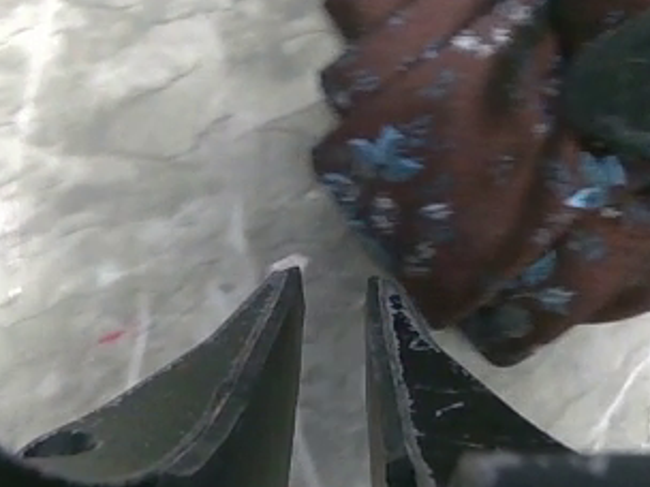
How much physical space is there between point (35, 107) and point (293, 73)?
4.9 cm

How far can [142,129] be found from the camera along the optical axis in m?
0.157

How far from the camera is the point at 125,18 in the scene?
15.4 centimetres

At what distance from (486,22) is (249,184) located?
55mm

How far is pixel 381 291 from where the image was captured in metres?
0.135

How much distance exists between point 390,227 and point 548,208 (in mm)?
29

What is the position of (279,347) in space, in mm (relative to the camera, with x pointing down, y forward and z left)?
(14, 115, 6)

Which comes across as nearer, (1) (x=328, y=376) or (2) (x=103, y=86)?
(2) (x=103, y=86)

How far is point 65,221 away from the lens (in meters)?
0.154

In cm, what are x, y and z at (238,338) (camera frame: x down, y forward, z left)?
(1.2, 11.2, 1.1)

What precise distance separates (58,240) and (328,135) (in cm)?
5.3

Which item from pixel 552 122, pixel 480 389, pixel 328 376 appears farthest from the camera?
pixel 328 376

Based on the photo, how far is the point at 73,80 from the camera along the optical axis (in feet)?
0.498

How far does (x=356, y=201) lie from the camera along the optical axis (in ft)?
0.527

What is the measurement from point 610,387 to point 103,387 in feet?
0.386

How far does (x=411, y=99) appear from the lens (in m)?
0.149

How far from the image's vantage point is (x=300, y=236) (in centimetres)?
17.0

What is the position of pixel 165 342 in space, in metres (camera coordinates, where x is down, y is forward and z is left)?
(0.019, 0.163, 0.030)

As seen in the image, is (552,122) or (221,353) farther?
(552,122)

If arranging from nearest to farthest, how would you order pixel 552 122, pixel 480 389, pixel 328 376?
1. pixel 480 389
2. pixel 552 122
3. pixel 328 376

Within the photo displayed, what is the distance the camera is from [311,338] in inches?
6.82

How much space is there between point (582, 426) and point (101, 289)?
0.381 ft
